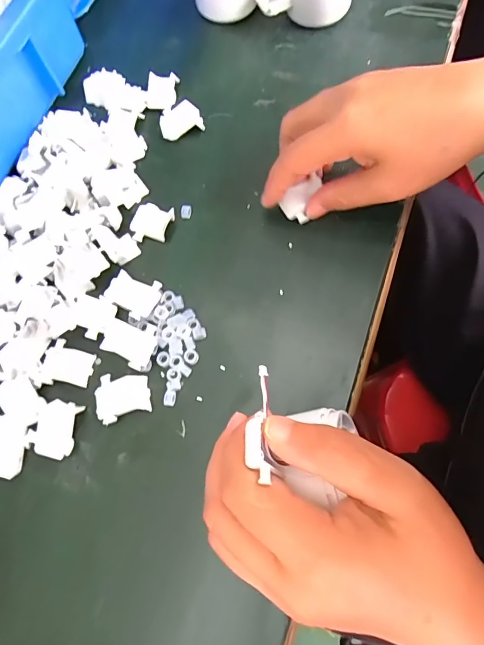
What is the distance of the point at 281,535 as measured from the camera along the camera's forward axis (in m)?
0.171

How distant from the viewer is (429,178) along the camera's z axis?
9.37 inches

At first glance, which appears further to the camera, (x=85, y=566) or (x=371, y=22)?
(x=371, y=22)

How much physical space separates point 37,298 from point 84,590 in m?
0.186

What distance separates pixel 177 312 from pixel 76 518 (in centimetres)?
14.0

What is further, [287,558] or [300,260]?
[300,260]

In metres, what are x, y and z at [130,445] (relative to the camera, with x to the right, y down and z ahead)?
(-0.070, 0.076, 0.272)

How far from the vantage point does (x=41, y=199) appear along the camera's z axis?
1.039ft

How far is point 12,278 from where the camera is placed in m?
0.309

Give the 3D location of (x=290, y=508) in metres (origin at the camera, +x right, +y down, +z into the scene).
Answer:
(0.020, 0.074, 0.174)

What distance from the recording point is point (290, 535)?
170mm

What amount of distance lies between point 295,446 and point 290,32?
358 millimetres

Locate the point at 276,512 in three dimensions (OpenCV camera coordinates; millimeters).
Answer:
(14, 75, 172)

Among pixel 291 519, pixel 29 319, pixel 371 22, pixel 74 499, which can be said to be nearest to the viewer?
pixel 291 519

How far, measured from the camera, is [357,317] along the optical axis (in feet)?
0.923

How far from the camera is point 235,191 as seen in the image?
0.321 metres

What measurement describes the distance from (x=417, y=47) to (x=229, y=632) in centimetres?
44.4

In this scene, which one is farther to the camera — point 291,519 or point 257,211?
point 257,211

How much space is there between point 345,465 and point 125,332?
0.569ft

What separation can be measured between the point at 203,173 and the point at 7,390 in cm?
20.9

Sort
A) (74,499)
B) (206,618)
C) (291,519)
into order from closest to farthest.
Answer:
(291,519) → (206,618) → (74,499)

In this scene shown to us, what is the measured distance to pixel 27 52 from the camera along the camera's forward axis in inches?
12.19

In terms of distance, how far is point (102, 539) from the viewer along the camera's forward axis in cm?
26.1
